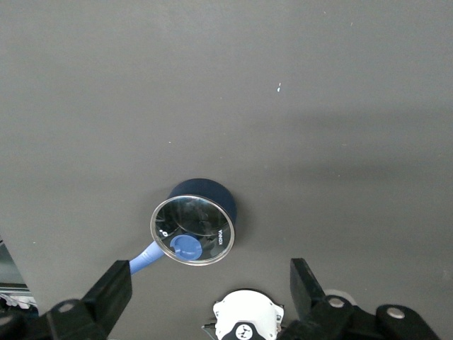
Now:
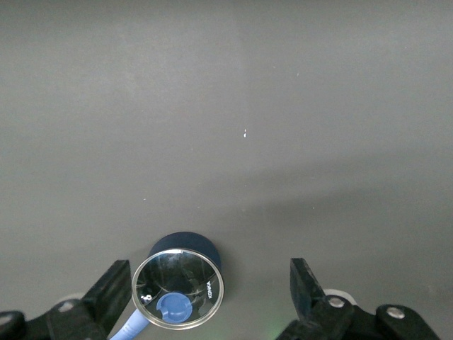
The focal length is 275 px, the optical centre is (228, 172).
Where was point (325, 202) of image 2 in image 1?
[352, 172]
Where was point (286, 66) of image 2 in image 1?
[339, 13]
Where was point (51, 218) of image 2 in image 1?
[84, 148]
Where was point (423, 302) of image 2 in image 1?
[433, 282]
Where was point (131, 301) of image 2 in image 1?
[151, 231]
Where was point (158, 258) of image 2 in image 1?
[176, 201]
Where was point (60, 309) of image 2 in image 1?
on the gripper
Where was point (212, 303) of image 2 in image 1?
[223, 248]
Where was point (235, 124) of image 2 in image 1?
[269, 76]
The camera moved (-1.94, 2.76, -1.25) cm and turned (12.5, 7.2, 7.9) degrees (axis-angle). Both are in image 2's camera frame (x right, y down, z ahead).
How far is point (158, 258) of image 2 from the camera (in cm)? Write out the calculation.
Same point in image 1: (176, 201)
Lens distortion: small
With the camera's turn undone = (176, 201) rotated by (-12.5, -7.2, -7.9) degrees = (145, 276)
Parallax in y = 276 - 258 = 18 px
Pixels from centre = 276 - 172 = 104 px
Depth = (focal length * move down - pixels from centre * move ahead) / parallax = (275 * 2.76 - 104 * (-1.25)) / 18 = (759 - (-130)) / 18 = 889 / 18 = 49.4 cm
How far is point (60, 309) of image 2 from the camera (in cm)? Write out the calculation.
Same point in image 1: it moves with the camera, so can't triangulate
Depth by eye: about 10.4 cm
